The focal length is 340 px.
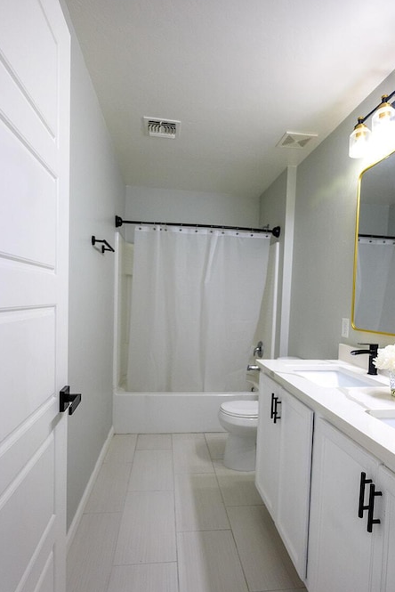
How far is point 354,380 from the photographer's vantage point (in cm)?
162

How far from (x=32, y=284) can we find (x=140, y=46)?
4.61 ft

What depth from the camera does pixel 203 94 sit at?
6.51ft

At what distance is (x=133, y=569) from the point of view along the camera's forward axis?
4.61 feet

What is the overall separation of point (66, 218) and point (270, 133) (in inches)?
69.4

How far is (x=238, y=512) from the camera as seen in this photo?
181 cm

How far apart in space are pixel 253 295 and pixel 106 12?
2247 mm

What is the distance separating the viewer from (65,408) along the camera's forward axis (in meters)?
1.03

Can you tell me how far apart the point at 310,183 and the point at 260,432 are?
1841mm

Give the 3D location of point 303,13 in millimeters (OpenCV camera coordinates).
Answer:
(426, -1107, 1420)

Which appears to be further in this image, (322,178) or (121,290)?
(121,290)

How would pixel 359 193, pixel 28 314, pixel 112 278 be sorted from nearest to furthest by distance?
1. pixel 28 314
2. pixel 359 193
3. pixel 112 278

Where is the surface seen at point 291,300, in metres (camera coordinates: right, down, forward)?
(0.80, 0.05, 2.83)

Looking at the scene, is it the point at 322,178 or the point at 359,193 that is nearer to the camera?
the point at 359,193

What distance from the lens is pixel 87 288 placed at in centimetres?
200

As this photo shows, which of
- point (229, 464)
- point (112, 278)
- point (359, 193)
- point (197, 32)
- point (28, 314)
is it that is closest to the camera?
point (28, 314)

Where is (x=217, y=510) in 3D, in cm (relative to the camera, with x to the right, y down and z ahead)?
(12, 124, 182)

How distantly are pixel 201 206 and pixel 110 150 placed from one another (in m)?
1.30

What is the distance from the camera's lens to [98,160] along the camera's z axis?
2.22 metres

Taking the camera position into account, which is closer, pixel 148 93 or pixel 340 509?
pixel 340 509

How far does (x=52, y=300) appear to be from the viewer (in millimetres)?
975

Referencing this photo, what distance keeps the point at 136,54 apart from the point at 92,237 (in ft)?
3.06

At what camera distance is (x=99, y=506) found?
1854mm
